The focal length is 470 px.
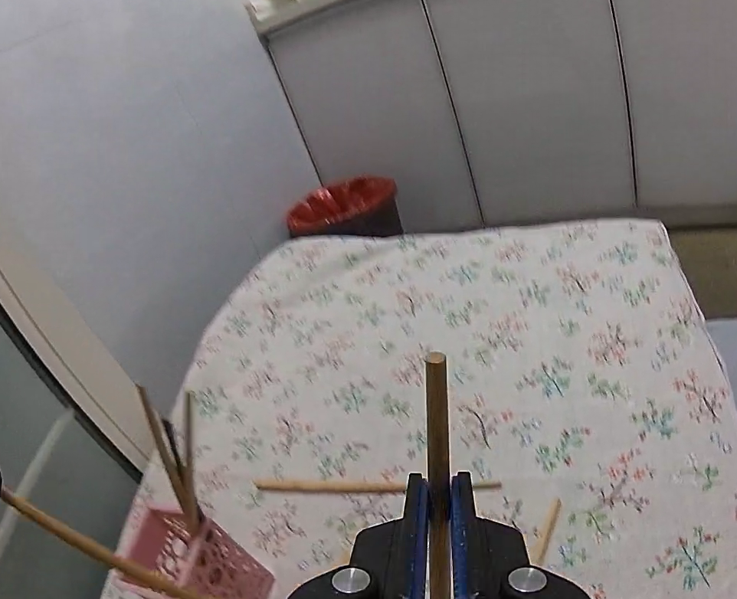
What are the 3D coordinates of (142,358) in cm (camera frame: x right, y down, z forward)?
(-36.0, 7.9, 68.5)

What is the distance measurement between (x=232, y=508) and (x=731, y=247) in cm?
117.2

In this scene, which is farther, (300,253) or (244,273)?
(244,273)

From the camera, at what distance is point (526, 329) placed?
0.463 metres

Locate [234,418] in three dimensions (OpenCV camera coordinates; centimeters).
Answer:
(-15.8, 13.1, 51.8)

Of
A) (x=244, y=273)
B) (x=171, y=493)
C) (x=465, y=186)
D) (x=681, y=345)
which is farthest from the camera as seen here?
(x=465, y=186)

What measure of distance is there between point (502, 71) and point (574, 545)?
962 millimetres

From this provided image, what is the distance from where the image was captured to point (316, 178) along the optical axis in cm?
122.5

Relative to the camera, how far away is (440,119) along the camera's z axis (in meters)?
1.048

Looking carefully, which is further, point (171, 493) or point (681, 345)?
point (171, 493)

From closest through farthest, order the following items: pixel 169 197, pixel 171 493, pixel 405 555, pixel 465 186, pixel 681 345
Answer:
1. pixel 405 555
2. pixel 681 345
3. pixel 171 493
4. pixel 169 197
5. pixel 465 186

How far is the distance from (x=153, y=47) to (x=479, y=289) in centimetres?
73.4

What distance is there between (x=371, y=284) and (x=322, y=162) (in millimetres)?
681

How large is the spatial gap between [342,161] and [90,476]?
0.952 metres

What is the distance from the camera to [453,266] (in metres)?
0.601

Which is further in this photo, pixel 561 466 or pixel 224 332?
pixel 224 332

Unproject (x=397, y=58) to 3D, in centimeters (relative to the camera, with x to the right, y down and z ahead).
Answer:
(4.6, -55.6, 98.6)

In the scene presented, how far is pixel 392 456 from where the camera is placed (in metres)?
0.399

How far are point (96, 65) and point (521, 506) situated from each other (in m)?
0.841

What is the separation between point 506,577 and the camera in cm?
6.6

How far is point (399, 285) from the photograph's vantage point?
0.612m

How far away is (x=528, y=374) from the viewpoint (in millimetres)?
413

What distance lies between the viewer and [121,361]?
2.112ft
